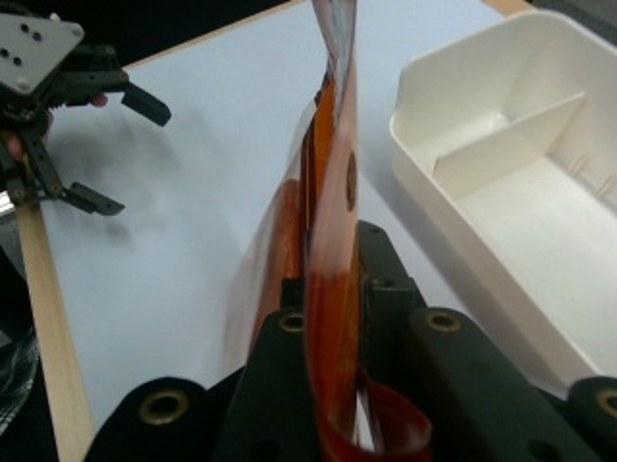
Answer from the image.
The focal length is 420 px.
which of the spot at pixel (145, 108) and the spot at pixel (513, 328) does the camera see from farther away the spot at pixel (145, 108)
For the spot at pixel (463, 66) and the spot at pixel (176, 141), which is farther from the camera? the spot at pixel (176, 141)
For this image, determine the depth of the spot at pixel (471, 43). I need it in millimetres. 296 mm
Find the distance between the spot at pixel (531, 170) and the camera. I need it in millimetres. 334 mm
